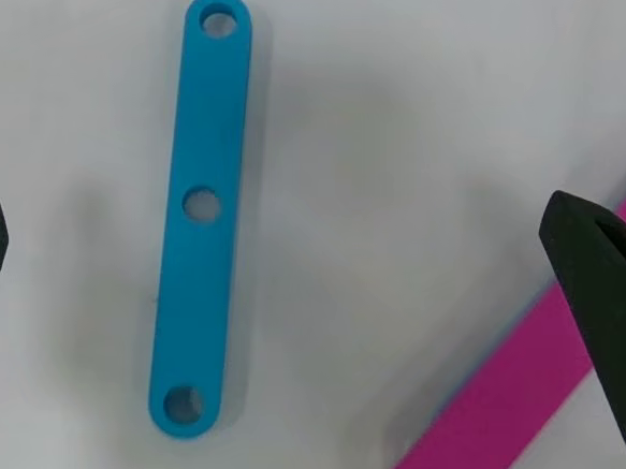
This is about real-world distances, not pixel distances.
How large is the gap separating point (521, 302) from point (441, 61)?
0.227ft

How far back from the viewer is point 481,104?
0.201 meters

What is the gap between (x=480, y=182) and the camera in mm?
196

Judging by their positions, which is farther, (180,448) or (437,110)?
(437,110)

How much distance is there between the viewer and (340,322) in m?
0.184

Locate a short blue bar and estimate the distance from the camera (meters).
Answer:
(201, 214), 0.182 meters

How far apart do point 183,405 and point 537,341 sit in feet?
0.287

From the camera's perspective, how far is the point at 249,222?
186 mm

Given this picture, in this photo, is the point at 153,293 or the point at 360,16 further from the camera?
the point at 360,16

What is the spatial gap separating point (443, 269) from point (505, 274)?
0.016 m

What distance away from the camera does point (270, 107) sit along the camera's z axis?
0.632ft

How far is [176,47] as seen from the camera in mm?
193

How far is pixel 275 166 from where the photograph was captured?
19.0 centimetres

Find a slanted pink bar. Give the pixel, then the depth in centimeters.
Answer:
(558, 349), 17.6 centimeters

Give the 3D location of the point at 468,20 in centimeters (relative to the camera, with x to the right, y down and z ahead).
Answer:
(4.3, -6.0, 20.5)

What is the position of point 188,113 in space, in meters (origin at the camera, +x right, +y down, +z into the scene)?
(-0.033, -0.032, 0.182)

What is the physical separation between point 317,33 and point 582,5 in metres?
0.076

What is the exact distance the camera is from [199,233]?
0.176 metres
